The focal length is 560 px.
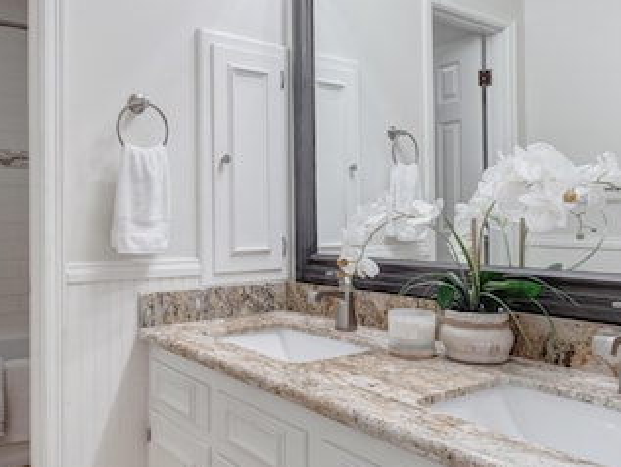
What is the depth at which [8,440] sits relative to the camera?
2464mm

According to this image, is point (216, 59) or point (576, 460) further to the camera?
point (216, 59)

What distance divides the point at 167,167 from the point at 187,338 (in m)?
0.53

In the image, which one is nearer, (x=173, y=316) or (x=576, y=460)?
(x=576, y=460)

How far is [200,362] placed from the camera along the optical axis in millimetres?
1380

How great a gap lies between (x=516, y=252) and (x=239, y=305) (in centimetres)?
88

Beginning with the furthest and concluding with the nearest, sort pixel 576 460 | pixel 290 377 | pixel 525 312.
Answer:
pixel 525 312 → pixel 290 377 → pixel 576 460

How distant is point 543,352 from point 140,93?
4.29 ft

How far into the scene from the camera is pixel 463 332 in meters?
1.33

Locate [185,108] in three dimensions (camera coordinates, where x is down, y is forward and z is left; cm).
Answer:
(-40, 179, 41)

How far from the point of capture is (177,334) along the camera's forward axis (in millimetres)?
1590

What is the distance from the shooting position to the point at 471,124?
1629 mm

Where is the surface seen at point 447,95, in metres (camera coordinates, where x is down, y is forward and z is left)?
(-0.40, 1.68, -0.38)

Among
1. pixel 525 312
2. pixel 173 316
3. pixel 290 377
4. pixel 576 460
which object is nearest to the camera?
pixel 576 460

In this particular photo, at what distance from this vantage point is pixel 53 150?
1521 mm

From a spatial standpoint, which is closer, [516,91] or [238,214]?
[516,91]

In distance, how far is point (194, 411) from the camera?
1.46m

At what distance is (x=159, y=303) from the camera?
5.67 feet

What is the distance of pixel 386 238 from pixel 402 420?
0.84 metres

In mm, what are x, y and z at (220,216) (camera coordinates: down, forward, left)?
(-56, 1857, 309)

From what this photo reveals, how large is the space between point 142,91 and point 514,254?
1.16 meters

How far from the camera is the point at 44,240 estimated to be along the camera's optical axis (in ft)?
4.97

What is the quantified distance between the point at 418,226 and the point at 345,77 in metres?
0.65
